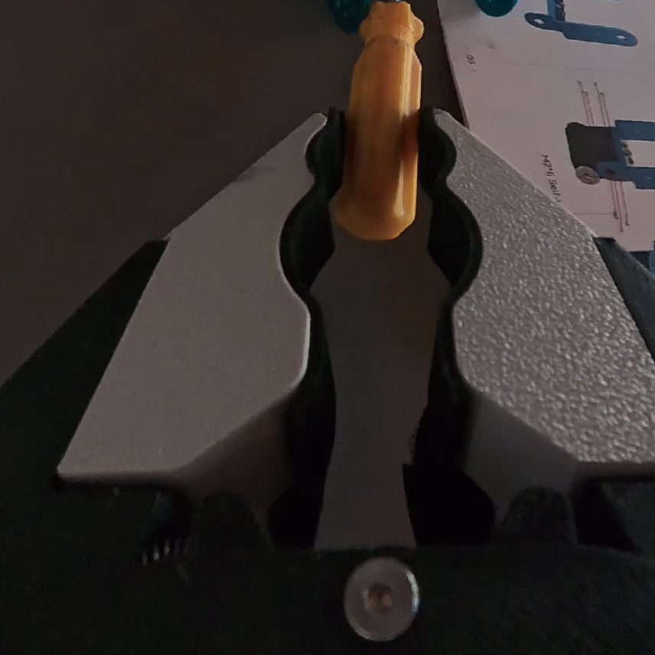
Hey, which is nearer the camera, pixel x=611, y=235 or pixel x=106, y=497? Pixel x=106, y=497
What's the distance from my viewpoint to pixel x=331, y=468, in mm? 153mm
How far from the camera would you say pixel x=604, y=637 is, in mm? 54mm
For this image, determine the depth of pixel x=603, y=286. Answer in mm. 83mm
How much distance separates the camera from pixel x=427, y=361, in mm? 162mm
What's the depth of pixel x=646, y=417 in this frame, in mm? 70mm
Let me check the distance from pixel x=106, y=497 to pixel x=603, y=286. Answer in mm. 65mm
